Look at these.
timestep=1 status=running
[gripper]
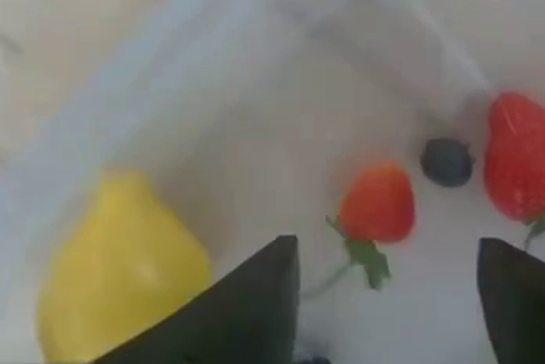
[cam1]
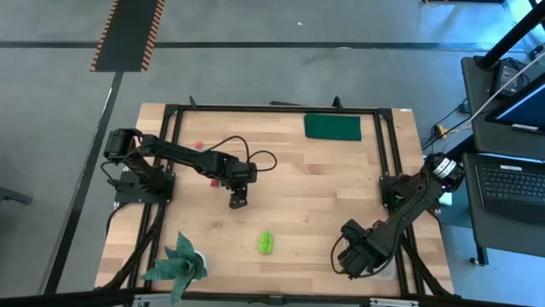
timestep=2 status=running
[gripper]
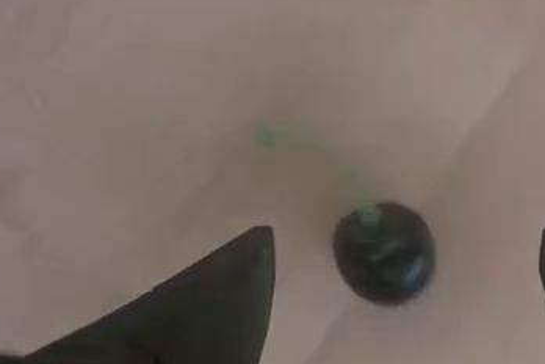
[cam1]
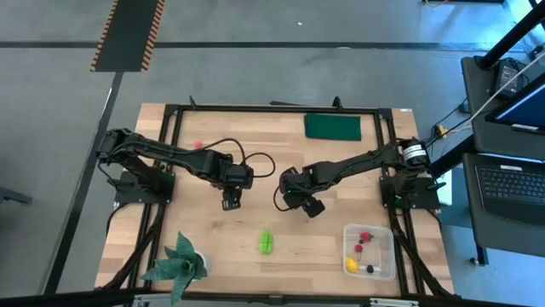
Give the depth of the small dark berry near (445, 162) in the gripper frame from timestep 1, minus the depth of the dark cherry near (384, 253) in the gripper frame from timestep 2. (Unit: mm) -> 22 mm.
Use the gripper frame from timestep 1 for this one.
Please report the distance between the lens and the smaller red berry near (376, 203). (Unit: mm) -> About 151 mm.
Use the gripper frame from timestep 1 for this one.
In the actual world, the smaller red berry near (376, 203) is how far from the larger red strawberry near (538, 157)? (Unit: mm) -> About 47 mm.
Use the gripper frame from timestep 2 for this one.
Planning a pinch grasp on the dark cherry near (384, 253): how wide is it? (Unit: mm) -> About 26 mm.
